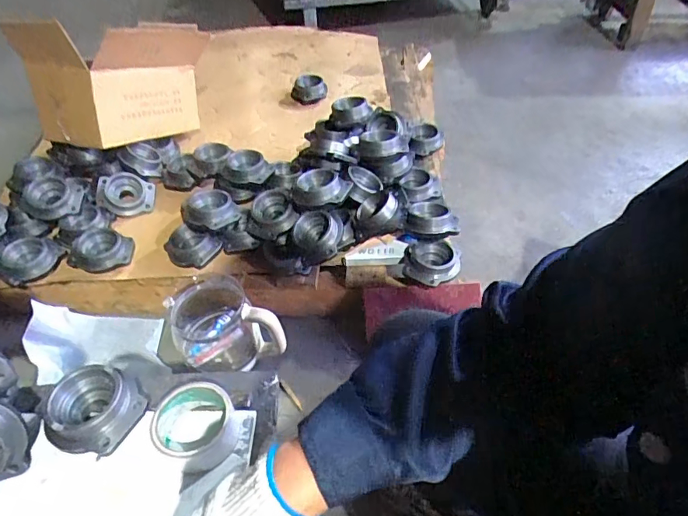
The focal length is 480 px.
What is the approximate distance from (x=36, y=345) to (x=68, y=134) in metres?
0.51

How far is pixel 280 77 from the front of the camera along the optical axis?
1691 millimetres

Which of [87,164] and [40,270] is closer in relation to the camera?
[40,270]

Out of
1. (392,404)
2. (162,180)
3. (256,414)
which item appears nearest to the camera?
(392,404)

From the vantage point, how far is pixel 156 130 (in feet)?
4.20

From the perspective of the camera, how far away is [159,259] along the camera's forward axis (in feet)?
3.33

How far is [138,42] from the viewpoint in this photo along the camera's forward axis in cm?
107.4

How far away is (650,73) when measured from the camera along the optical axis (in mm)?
1688

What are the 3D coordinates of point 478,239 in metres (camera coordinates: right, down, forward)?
(0.342, -0.046, 1.217)

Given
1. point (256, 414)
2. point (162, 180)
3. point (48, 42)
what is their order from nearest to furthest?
point (256, 414), point (48, 42), point (162, 180)

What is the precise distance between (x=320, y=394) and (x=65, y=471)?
0.47 metres

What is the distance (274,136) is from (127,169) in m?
0.40

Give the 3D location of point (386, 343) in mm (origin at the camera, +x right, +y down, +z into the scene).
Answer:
(34, 67, 378)

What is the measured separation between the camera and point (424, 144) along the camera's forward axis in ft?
3.91

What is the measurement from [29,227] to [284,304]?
0.62 metres

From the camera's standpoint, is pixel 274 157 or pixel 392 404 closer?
pixel 392 404

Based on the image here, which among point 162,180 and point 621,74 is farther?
point 621,74

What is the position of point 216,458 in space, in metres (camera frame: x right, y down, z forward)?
(-0.143, 0.225, 0.539)

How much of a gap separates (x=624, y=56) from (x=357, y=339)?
1568 mm

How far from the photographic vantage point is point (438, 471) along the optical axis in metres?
0.32

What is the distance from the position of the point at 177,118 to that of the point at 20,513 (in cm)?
104.0

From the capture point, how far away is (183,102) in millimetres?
1295

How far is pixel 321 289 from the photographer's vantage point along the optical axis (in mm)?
985
